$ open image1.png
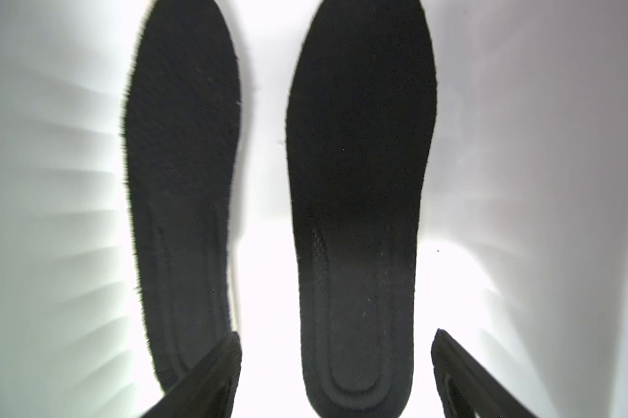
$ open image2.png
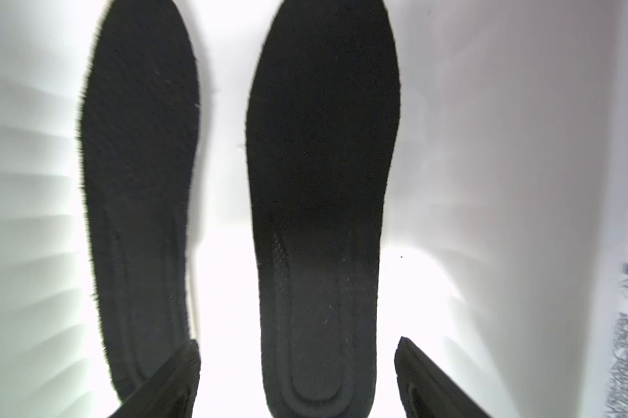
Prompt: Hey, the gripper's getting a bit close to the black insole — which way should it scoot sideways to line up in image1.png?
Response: Left.

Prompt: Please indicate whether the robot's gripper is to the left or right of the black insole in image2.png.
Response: Right.

